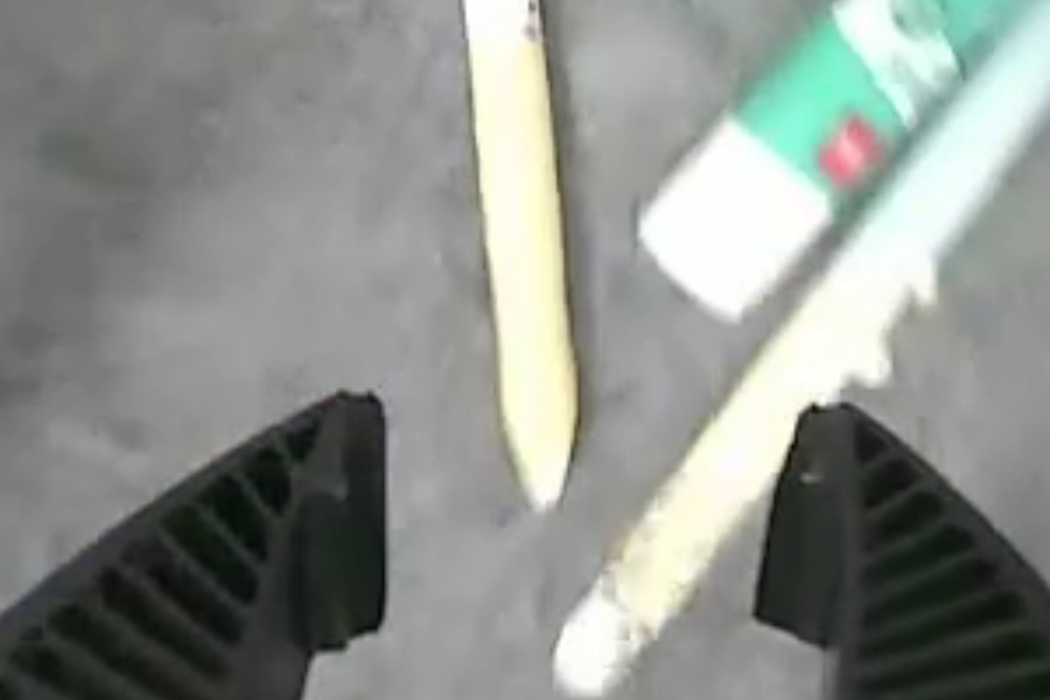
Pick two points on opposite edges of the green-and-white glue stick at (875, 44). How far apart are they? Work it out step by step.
Actual size ≈ 2.0 cm
Endpoints: (833, 8), (939, 99)
Size in the image = √((939 − 833)² + (99 − 8)²) = 140 px
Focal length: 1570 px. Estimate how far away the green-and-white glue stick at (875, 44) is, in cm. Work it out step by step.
Distance = focal length × actual size ÷ size in the image = 1570 × 2.0 ÷ 140 = 22.4 cm
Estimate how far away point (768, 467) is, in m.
0.23
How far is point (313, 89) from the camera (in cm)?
23.5
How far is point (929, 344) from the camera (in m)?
0.24
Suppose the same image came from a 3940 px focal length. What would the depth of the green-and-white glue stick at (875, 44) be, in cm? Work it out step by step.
Distance = focal length × actual size ÷ size in the image = 3940 × 2.0 ÷ 140 = 56.3 cm
